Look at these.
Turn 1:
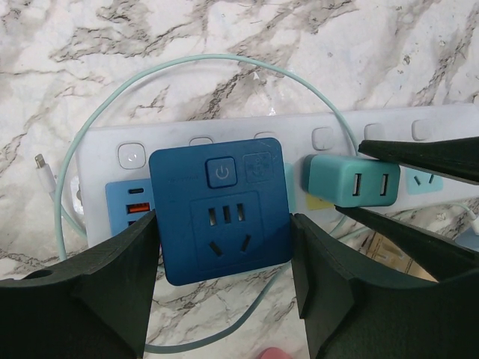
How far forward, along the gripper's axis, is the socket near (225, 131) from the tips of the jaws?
0.063 meters.
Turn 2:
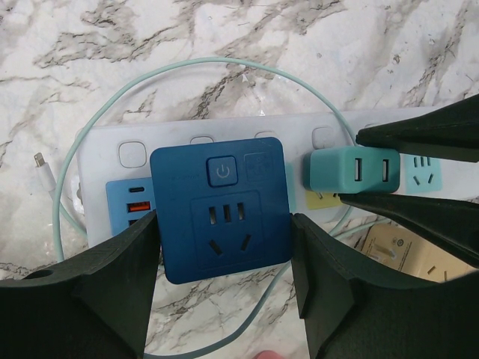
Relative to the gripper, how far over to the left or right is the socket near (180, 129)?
0.031 meters left.
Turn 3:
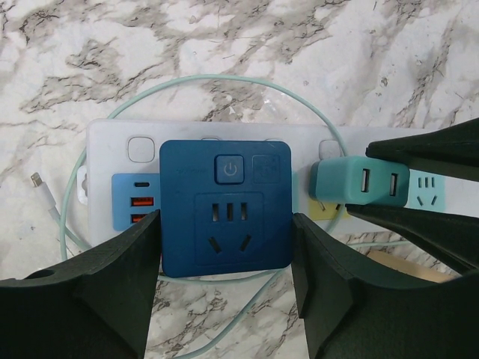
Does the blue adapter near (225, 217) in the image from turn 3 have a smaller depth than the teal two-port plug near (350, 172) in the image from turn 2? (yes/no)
Yes.
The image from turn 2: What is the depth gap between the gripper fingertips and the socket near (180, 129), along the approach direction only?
0.059 meters.
